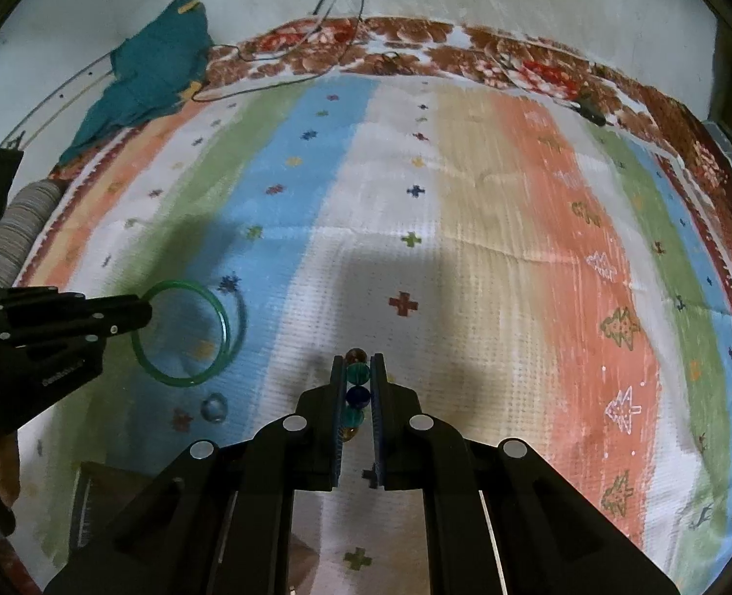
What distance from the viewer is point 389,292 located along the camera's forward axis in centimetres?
21.5

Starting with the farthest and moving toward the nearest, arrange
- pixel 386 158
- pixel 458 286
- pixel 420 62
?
pixel 420 62 → pixel 386 158 → pixel 458 286

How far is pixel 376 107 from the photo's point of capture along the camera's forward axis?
1.228 ft

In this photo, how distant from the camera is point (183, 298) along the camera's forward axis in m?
0.23

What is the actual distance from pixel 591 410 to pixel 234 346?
0.27 meters

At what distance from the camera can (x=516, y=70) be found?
450 mm

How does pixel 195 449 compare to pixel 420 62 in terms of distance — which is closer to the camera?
pixel 195 449

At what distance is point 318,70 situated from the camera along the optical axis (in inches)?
19.14

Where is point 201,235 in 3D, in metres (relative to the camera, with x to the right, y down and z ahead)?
(-0.165, -0.062, 0.265)

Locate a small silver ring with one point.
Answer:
(214,407)

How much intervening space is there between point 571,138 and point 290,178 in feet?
1.39

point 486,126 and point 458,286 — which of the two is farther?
point 486,126

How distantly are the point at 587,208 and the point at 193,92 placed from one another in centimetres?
81.7

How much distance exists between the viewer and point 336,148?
31.9 cm

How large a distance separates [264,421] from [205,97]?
0.67 metres

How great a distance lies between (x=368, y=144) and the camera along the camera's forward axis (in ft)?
1.05

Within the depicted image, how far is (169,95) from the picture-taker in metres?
0.49

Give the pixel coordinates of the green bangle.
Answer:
[219,363]

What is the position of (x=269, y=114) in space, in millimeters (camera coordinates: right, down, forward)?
(-150, -284, 387)
